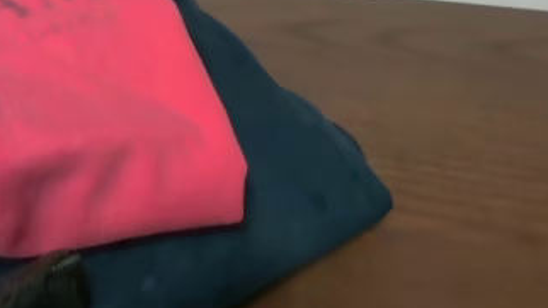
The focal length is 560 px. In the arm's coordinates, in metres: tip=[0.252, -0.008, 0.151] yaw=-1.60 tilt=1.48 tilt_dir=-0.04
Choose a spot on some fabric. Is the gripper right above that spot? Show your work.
Fabric: at (169, 278)
Going straight down, the gripper lands: below the image
Offset right in the image ~ -0.059 m
Offset up in the image ~ 0.082 m
Image right, in the arm's axes = (cos(yaw), sin(yaw)) = (cos(-1.60), sin(-1.60)) = (-0.029, -1.000)
Image up, in the arm's axes = (-sin(yaw), cos(yaw)) = (1.000, -0.029)
Move = offset right * image right + offset up * image up = -0.059 * (-0.029, -1.000) + 0.082 * (1.000, -0.029) = (0.084, 0.057) m
Goal = tip + move = (0.252, -0.008) + (0.084, 0.057) = (0.336, 0.049) m
Distance to move = sqrt(0.084**2 + 0.057**2) = 0.102 m
Lined up (within 0.02 m)? 0.102 >= 0.02, so no
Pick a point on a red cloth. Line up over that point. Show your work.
Red cloth: at (17, 128)
Going straight down, the gripper lands: below the image
Offset right in the image ~ -0.108 m
Offset up in the image ~ 0.085 m
Image right, in the arm's axes = (cos(yaw), sin(yaw)) = (cos(-1.60), sin(-1.60)) = (-0.029, -1.000)
Image up, in the arm's axes = (-sin(yaw), cos(yaw)) = (1.000, -0.029)
Move = offset right * image right + offset up * image up = -0.108 * (-0.029, -1.000) + 0.085 * (1.000, -0.029) = (0.088, 0.106) m
Goal = tip + move = (0.252, -0.008) + (0.088, 0.106) = (0.340, 0.098) m
Distance to move = sqrt(0.088**2 + 0.106**2) = 0.138 m
Lined up to begin with (within 0.02 m)? 0.138 >= 0.02, so no
